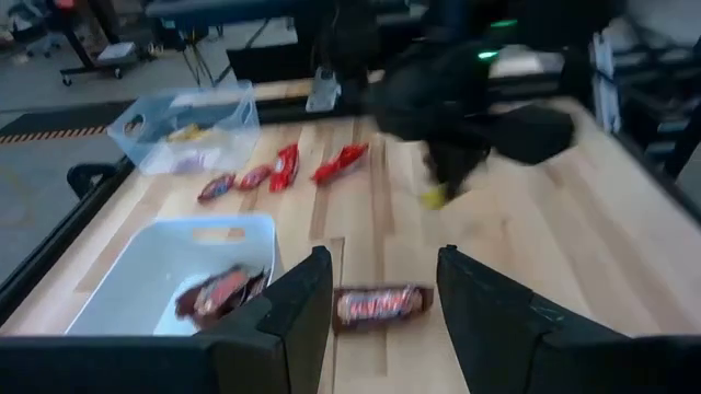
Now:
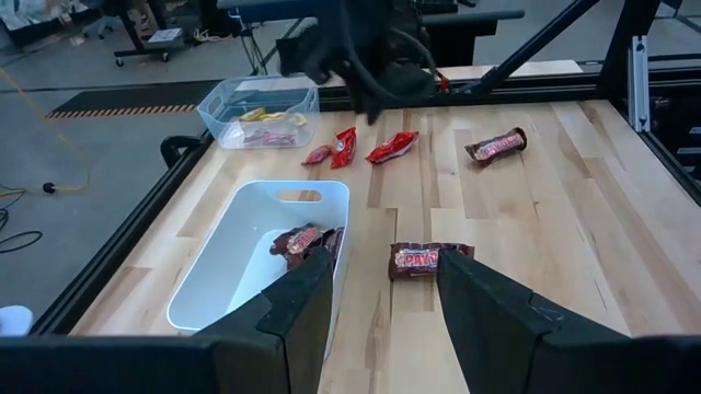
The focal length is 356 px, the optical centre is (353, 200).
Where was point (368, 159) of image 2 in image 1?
[313, 178]
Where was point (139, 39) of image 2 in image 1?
[88, 56]
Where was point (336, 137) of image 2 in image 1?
[277, 154]
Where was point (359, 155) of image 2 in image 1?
[302, 175]
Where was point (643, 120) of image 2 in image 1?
[612, 120]
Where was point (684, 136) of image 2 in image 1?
[651, 133]
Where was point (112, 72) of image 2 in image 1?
[58, 92]
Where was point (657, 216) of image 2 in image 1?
[641, 229]
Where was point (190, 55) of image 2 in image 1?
[144, 70]
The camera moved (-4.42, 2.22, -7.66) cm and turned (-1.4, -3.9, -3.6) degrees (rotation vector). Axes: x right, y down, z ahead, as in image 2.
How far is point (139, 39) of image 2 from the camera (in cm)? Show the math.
In image 1: (88, 56)
Lens distortion: small
Without the rotation = (88, 56) rotated by (1.4, 3.9, 3.6) degrees = (131, 38)
Shift in x = 131 - 139 = -8 px, too small to triangulate
Depth ≈ 368.7 cm
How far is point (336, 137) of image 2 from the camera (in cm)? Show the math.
In image 1: (277, 154)
Lens distortion: small
Without the rotation = (277, 154) rotated by (1.4, 3.9, 3.6) degrees = (305, 142)
Shift in x = 305 - 336 = -31 px
Pixels from centre = 305 - 353 = -48 px
Depth = (focal length · move right - pixels from centre · move ahead) / shift = (356 · (-4.42) - (-48) · (-7.66)) / (-31) = (-1573.52 - 367.68) / (-31) = -1941.2 / (-31) = 62.6 cm
